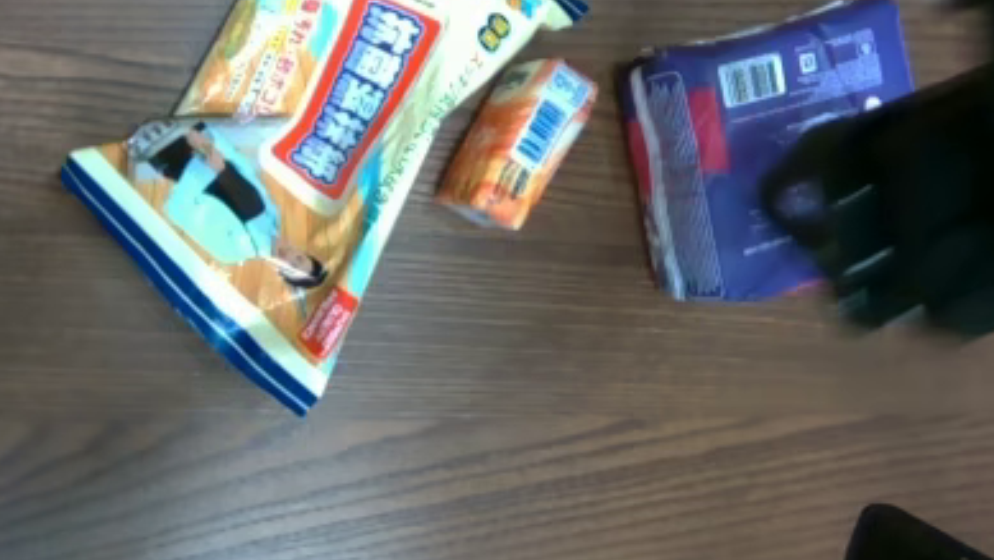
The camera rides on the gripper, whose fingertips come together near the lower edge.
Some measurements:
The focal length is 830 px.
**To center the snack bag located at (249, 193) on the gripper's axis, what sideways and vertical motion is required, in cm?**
Left: 5.7cm; down: 5.2cm

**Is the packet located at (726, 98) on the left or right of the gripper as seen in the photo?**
Right

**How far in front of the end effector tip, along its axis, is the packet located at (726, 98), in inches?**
11.3in

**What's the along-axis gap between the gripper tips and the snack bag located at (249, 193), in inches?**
9.5in

